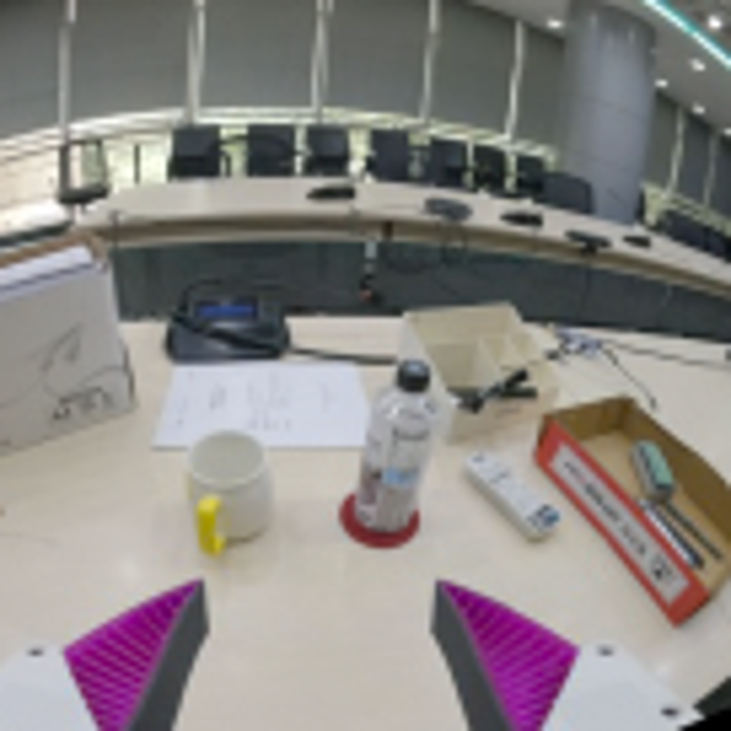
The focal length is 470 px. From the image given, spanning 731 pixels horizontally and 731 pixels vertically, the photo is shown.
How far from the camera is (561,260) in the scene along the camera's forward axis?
2.086 m

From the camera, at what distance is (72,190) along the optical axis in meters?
3.471

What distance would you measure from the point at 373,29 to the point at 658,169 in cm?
423.5

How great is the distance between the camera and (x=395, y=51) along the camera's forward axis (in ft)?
15.035

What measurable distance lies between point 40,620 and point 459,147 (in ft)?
19.273

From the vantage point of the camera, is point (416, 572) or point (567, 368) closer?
point (416, 572)

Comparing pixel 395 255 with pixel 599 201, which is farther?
pixel 599 201

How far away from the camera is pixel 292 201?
6.483 ft

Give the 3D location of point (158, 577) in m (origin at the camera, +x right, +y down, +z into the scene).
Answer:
(-0.200, 0.205, 0.392)

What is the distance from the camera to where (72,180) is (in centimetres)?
388.2

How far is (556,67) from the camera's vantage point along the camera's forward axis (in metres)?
5.206

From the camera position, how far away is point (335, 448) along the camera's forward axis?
1.957ft

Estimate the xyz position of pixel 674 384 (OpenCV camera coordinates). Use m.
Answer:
(0.721, 0.024, 0.914)

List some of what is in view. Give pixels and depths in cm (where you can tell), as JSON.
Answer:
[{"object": "white carton", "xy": [13, 357], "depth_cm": 44.8}, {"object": "pale table", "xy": [314, 701], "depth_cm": 31.2}, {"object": "small yellow cup", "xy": [223, 497], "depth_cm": 40.9}, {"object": "open red-lined box", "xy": [647, 507]}, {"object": "clear water bottle", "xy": [400, 443]}]

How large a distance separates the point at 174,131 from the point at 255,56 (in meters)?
1.281

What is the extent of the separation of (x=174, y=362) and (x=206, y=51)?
4794 millimetres

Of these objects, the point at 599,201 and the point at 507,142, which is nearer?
the point at 599,201

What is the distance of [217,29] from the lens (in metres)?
3.797
